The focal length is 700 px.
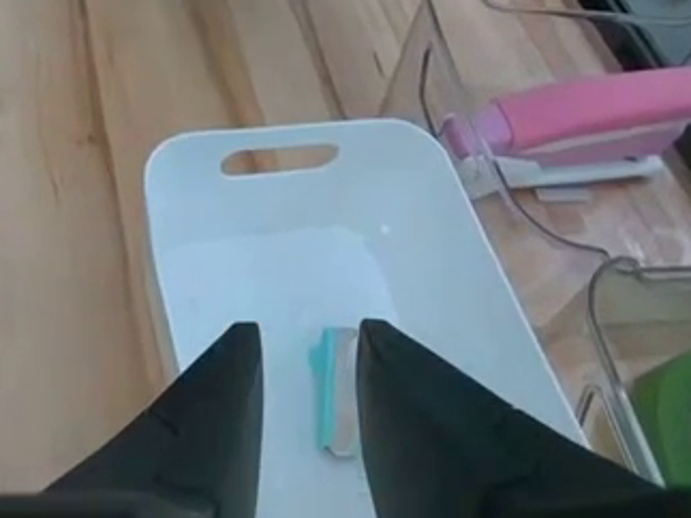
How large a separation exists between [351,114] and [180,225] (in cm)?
15.7

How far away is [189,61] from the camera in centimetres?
41.0

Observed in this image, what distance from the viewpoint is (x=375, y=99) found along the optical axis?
446 mm

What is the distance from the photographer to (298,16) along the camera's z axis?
0.461 metres

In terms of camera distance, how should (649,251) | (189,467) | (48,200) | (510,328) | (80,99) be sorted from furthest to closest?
1. (649,251)
2. (80,99)
3. (48,200)
4. (510,328)
5. (189,467)

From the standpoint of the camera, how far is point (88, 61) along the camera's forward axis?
385mm

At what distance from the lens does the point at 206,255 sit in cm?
33.8

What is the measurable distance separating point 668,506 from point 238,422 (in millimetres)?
41

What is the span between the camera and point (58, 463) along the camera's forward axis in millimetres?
277

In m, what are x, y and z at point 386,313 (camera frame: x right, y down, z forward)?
(0.019, 0.028, 0.363)

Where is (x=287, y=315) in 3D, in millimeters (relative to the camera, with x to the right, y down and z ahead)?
(-29, 28, 343)

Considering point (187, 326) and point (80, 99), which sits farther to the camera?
point (80, 99)

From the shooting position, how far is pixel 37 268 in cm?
31.4

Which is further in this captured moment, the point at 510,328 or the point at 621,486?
the point at 510,328

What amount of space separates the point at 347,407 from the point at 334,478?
0.031 meters

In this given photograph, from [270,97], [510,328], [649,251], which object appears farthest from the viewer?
[649,251]

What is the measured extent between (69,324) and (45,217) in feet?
0.194

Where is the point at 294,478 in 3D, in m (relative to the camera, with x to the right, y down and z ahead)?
(-0.023, 0.095, 0.304)

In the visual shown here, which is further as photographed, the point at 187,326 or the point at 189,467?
the point at 187,326

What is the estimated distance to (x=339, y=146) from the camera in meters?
0.322

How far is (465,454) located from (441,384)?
0.016m

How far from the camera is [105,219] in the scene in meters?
0.339

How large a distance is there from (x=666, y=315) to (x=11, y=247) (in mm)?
365
